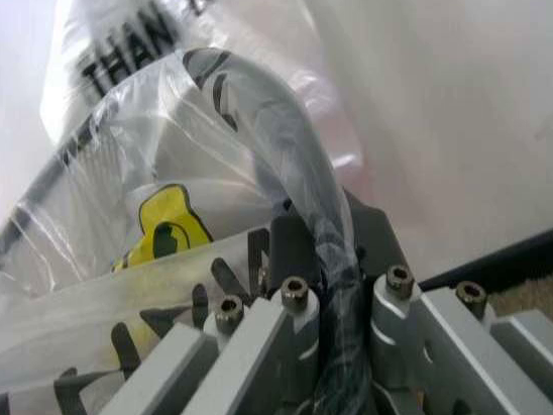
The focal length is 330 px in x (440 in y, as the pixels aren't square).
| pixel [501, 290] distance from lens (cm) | 43 |
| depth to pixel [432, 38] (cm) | 34 |
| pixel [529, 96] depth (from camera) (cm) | 34 |
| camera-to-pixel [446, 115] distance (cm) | 37 |
